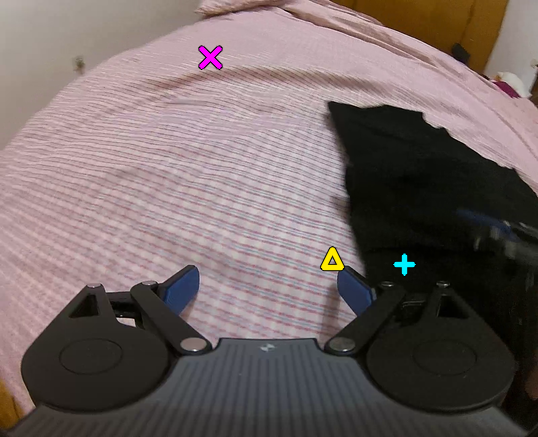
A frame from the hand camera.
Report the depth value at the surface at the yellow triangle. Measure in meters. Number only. 0.17
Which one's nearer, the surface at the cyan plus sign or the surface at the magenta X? surface at the cyan plus sign
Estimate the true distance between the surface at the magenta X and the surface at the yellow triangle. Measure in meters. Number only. 0.38
